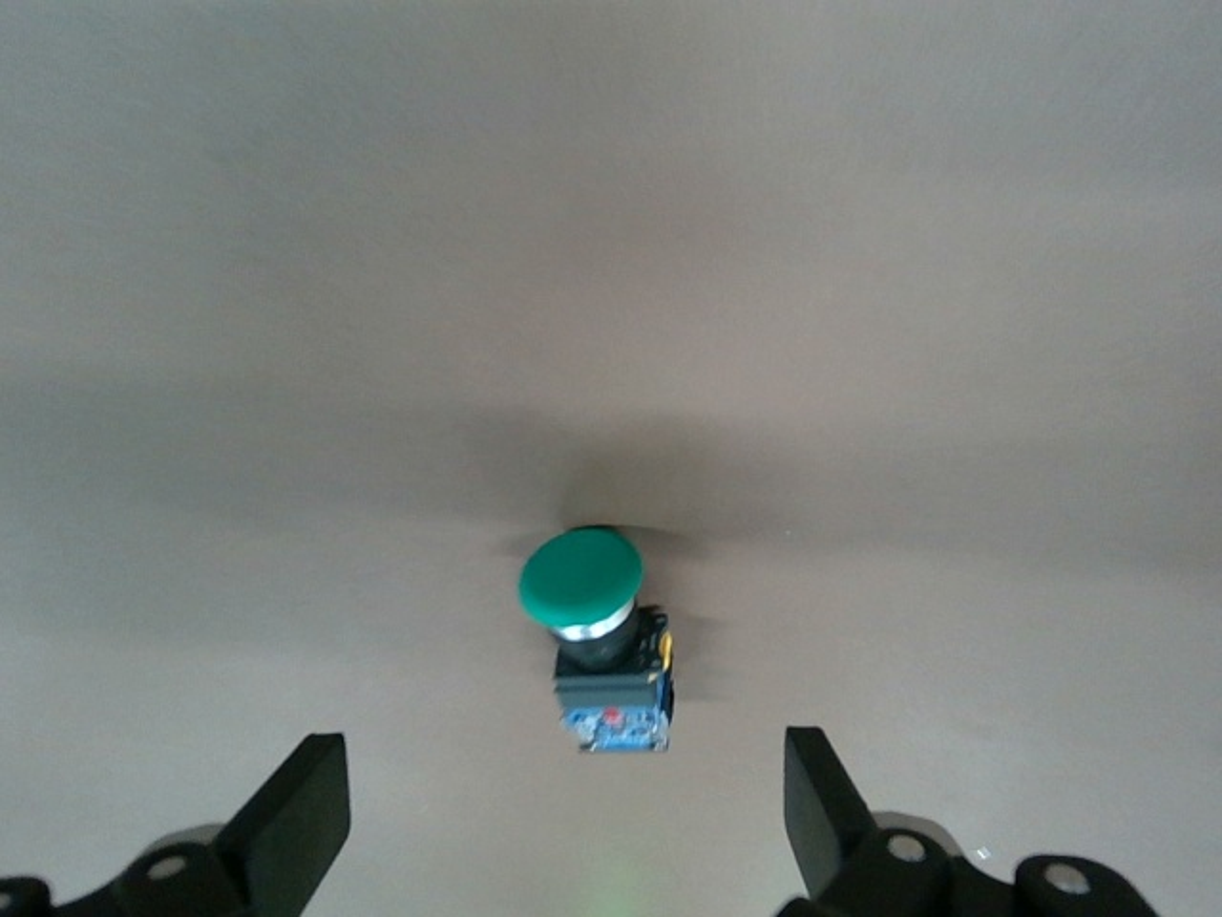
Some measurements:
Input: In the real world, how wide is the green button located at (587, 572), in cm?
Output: 3.8 cm
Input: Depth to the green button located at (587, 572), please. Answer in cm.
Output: Roughly 22.7 cm from the viewpoint.
